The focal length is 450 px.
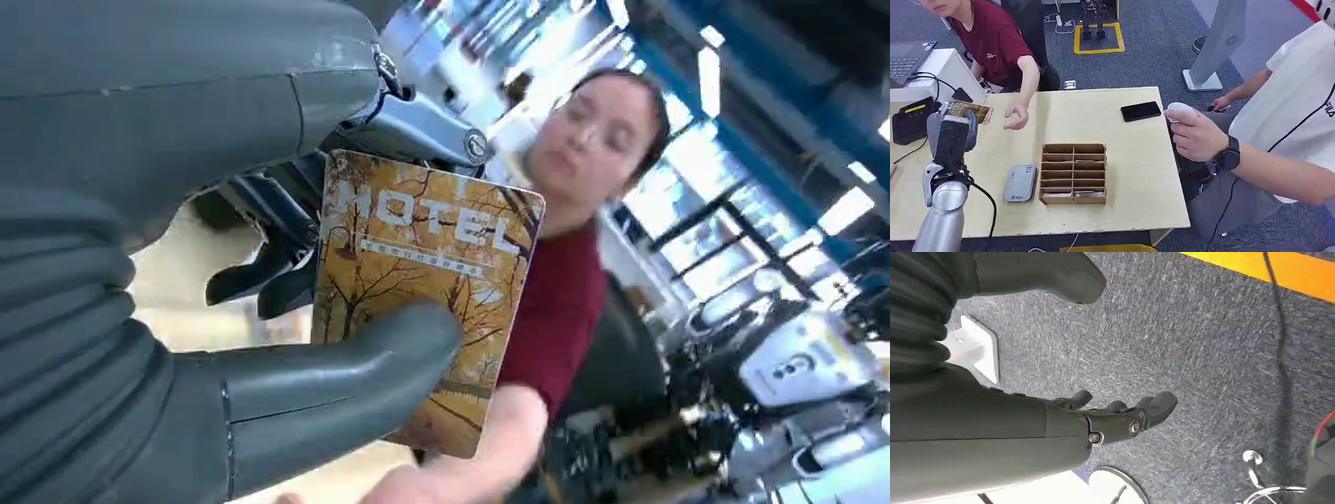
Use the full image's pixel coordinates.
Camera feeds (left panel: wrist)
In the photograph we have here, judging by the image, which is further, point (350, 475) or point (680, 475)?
point (680, 475)

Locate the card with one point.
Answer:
(420,264)

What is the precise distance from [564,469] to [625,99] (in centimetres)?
177.5

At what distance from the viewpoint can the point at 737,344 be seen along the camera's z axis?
1479 millimetres

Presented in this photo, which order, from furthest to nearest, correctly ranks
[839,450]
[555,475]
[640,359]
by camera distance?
[555,475] → [839,450] → [640,359]

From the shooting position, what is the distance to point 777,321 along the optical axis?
1.42 meters

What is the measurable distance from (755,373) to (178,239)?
1609 mm

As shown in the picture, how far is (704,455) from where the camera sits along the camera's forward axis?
1.55m

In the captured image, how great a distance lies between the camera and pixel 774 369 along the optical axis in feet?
4.54

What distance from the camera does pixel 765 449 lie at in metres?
1.43

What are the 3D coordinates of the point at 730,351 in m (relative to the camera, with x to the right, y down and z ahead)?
(0.931, 0.326, 1.489)

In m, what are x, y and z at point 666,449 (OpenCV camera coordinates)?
(0.789, 0.714, 1.639)

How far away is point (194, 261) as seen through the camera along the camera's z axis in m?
0.48

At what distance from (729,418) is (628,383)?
1.07 metres

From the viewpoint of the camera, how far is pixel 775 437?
1.42 m

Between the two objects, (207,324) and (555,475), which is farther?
(555,475)

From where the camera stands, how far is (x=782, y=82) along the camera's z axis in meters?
2.54

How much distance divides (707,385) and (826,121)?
1896mm
